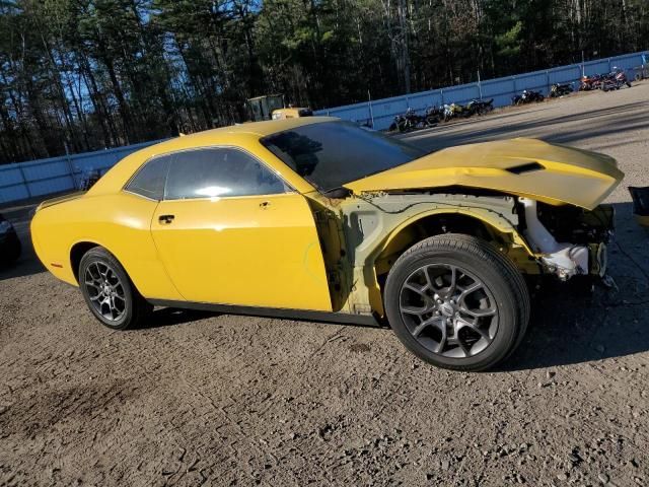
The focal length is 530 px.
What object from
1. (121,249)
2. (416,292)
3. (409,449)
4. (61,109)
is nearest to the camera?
(409,449)

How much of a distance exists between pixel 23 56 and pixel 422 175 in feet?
158

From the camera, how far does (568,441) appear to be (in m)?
2.39

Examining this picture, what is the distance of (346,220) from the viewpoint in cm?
325

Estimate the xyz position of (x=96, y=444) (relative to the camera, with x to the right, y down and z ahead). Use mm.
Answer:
(-1296, 1146, 3021)

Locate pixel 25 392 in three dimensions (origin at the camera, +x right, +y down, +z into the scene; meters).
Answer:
(-2.16, 1.07, 3.84)

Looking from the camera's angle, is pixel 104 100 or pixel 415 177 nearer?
pixel 415 177

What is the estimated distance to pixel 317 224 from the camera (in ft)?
10.7

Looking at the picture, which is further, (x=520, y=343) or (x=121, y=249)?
(x=121, y=249)

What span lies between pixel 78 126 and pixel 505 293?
177ft

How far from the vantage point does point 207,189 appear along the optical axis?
3.87 meters

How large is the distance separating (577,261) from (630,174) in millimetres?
5303

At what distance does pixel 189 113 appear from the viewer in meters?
50.5

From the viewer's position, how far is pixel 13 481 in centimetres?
280

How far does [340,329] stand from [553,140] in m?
11.1

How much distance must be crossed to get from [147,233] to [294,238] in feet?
4.56

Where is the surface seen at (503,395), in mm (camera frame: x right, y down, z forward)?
(948, 803, 2812)

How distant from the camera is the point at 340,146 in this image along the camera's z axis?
13.1 ft

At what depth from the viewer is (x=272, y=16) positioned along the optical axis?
50.2 metres

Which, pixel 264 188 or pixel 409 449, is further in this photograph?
pixel 264 188

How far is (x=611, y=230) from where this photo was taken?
3.53 metres

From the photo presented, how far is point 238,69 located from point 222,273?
159ft

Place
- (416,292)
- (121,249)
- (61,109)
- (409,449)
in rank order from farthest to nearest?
(61,109) > (121,249) > (416,292) > (409,449)
